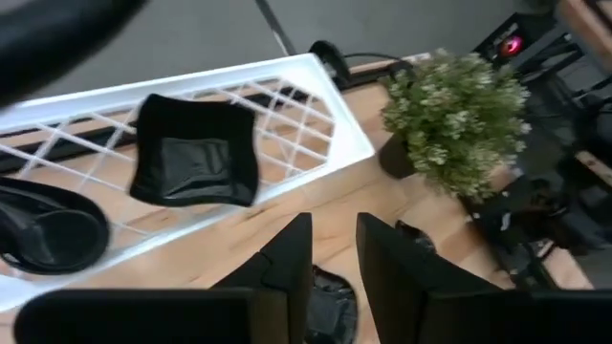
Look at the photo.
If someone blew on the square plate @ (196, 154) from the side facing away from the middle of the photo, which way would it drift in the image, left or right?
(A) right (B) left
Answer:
(A)
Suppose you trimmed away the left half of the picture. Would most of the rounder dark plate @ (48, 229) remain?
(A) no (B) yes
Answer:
(A)
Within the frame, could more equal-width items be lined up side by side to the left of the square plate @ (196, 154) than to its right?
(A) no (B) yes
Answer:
(A)
